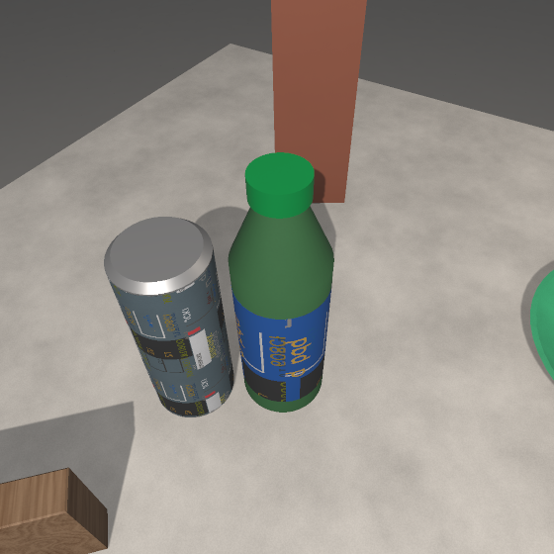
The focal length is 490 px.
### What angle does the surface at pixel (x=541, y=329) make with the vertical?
~62°

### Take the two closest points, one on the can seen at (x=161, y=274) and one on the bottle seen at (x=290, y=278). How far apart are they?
~7mm

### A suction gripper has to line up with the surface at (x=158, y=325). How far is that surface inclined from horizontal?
~90°

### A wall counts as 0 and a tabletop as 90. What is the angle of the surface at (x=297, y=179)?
~90°

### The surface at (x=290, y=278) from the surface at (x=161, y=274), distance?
~60mm

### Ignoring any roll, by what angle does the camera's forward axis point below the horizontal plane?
~49°

